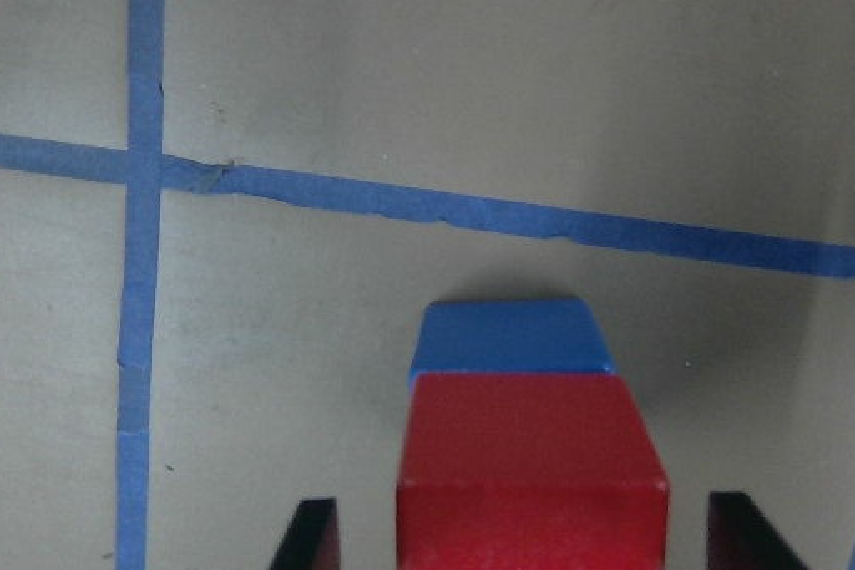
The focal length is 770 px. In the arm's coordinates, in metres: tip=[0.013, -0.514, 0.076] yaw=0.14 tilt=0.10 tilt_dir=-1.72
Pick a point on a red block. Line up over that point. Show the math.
Red block: at (535, 515)
Where the gripper would land: (521, 532)
Gap right in the picture ≈ 0.001 m
Gap up in the picture ≈ 0.015 m
Picture right, in the arm's axes = (cos(yaw), sin(yaw)) = (cos(0.14), sin(0.14)) = (0.990, 0.140)
Picture up, in the arm's axes = (-sin(yaw), cos(yaw)) = (-0.140, 0.990)
Move = gap right × picture right + gap up × picture up = 0.001 × (0.990, 0.140) + 0.015 × (-0.140, 0.990) = (-0.001, 0.015) m
Goal = tip + move = (0.013, -0.514) + (-0.001, 0.015) = (0.012, -0.499) m
Distance to move = √((-0.001)² + 0.015²) = 0.015 m
Lined up before moving (within 0.02 m)? 0.015 < 0.02, so yes
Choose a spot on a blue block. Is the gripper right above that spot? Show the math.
Blue block: at (510, 340)
Where the gripper would land: (521, 532)
Gap right in the picture ≈ -0.001 m
Gap up in the picture ≈ 0.026 m
Picture right, in the arm's axes = (cos(yaw), sin(yaw)) = (cos(0.14), sin(0.14)) = (0.990, 0.140)
Picture up, in the arm's axes = (-sin(yaw), cos(yaw)) = (-0.140, 0.990)
Move = gap right × picture right + gap up × picture up = -0.001 × (0.990, 0.140) + 0.026 × (-0.140, 0.990) = (-0.005, 0.026) m
Goal = tip + move = (0.013, -0.514) + (-0.005, 0.026) = (0.008, -0.488) m
Distance to move = √((-0.005)² + 0.026²) = 0.026 m
Lined up (within 0.02 m)? 0.026 ≥ 0.02, so no
